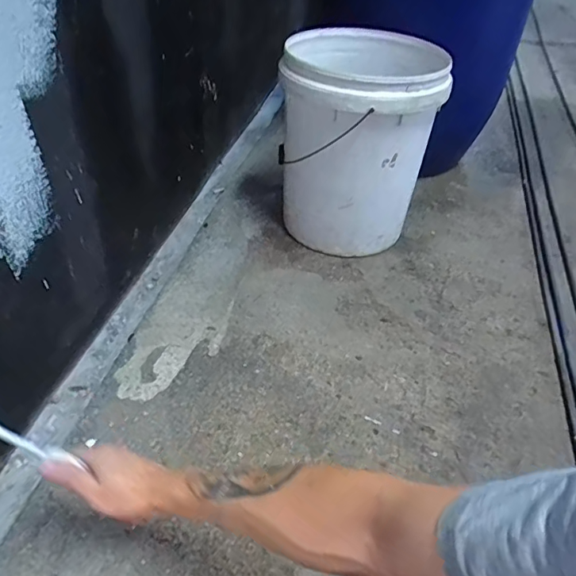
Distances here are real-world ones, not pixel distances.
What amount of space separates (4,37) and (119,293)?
1.629 ft

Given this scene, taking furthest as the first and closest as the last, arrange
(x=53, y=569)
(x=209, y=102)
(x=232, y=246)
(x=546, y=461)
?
(x=209, y=102), (x=232, y=246), (x=546, y=461), (x=53, y=569)

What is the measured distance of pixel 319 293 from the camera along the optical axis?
3.155 ft

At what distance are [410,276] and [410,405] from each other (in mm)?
329

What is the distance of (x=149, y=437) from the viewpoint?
703mm

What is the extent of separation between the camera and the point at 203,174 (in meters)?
1.254

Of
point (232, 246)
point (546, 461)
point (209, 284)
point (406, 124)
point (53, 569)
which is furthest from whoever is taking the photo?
point (232, 246)

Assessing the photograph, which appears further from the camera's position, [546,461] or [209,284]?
[209,284]

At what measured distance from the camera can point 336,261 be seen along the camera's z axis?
1039mm

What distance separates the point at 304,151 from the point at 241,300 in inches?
12.01

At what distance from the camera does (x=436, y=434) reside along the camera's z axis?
73.2 centimetres

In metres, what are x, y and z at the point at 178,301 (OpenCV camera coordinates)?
(-0.204, 0.024, 0.922)

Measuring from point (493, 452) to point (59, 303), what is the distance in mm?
678

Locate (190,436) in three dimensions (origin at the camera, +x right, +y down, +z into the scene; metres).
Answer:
(-0.140, 0.213, 0.706)

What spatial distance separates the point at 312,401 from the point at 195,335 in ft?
0.783

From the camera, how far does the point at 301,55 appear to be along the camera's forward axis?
1.050 meters

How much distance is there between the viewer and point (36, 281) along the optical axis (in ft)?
2.218

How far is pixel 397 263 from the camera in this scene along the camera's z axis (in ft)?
3.450

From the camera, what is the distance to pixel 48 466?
48.1cm

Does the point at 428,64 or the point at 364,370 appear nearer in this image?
the point at 364,370

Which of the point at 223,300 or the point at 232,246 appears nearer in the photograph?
the point at 223,300

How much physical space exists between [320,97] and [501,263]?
0.541 m

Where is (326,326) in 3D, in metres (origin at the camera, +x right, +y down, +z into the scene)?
(0.069, 0.069, 0.892)
